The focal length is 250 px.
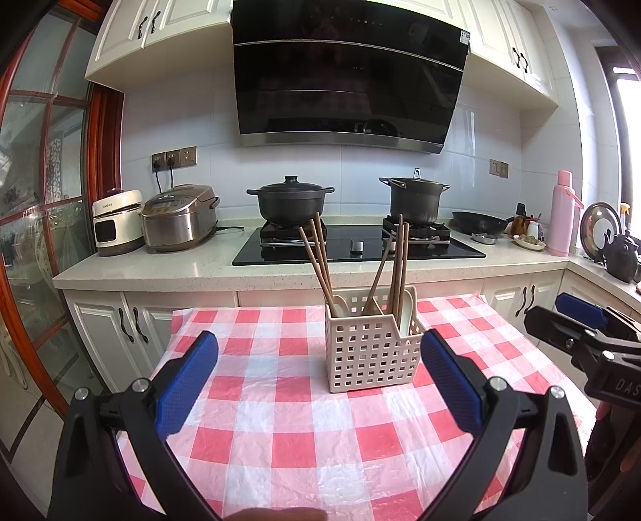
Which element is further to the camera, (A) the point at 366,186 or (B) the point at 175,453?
(A) the point at 366,186

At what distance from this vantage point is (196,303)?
1.967 ft

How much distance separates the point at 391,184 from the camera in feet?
2.808

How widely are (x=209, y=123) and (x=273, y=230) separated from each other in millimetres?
675

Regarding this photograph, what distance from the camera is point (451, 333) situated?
0.488 metres

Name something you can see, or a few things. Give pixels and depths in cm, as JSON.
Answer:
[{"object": "checked tablecloth", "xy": [261, 421], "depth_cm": 29.8}]

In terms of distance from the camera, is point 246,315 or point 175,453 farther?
point 246,315

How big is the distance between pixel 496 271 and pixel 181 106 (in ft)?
4.852

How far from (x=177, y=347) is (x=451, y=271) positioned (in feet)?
2.310

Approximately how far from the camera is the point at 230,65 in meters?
0.836

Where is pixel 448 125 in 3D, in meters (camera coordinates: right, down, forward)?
(0.577, -0.621, 0.873)

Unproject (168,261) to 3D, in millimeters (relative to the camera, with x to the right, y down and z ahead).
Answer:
(-469, -9, 671)

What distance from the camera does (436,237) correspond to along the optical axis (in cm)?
83.0

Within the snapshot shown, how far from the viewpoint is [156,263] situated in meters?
0.657

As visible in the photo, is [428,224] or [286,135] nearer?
[428,224]

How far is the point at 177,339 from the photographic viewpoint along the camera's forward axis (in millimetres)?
468

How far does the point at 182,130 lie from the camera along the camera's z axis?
36.52 inches

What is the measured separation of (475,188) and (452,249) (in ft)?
2.245
